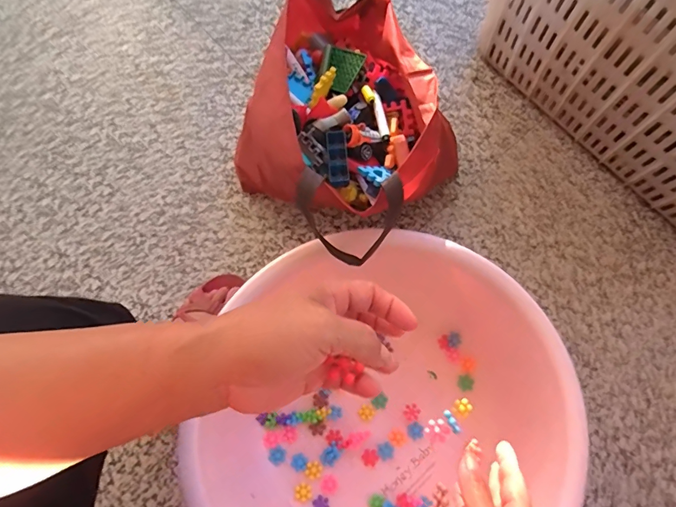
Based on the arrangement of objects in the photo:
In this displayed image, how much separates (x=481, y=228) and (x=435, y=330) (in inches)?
8.31

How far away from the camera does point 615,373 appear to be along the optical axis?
0.673 m

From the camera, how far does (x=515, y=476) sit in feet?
1.092

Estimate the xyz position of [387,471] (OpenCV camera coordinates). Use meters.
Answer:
(0.077, 0.336, 0.641)

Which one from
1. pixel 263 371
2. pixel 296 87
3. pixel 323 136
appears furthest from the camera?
pixel 296 87

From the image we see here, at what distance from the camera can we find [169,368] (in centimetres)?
22.2

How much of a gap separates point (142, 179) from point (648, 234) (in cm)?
92.8

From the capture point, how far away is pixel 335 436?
0.643 metres

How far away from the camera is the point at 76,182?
812 mm

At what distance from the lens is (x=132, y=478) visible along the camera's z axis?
66.3 centimetres

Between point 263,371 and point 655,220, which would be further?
point 655,220

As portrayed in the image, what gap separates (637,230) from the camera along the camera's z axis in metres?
0.744

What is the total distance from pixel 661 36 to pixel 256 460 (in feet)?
2.644

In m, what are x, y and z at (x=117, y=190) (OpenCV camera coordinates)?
(-0.410, -0.116, 0.803)

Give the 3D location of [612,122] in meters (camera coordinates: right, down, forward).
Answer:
(0.439, -0.209, 0.666)

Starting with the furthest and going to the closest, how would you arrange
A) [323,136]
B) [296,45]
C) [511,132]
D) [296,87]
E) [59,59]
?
[59,59] > [511,132] > [296,45] > [296,87] > [323,136]

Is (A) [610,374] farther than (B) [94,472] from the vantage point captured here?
Yes

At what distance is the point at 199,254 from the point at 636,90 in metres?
0.727

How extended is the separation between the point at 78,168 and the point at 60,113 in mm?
128

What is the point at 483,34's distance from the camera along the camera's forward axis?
0.798m

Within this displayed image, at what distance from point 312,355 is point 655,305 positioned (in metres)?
0.742

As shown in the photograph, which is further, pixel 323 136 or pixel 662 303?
pixel 662 303

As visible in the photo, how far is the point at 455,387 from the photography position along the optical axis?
681mm
